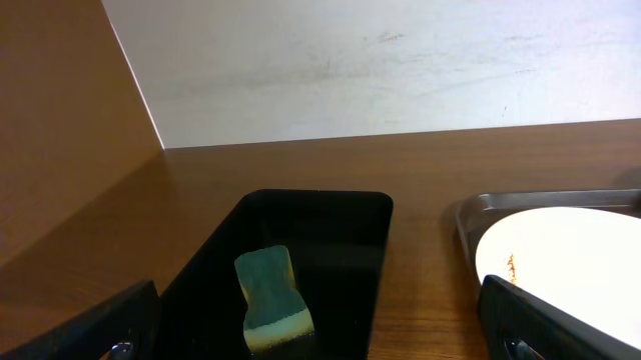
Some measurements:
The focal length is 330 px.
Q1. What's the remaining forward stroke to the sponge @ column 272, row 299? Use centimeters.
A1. 13.3 cm

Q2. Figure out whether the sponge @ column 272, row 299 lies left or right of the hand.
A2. left

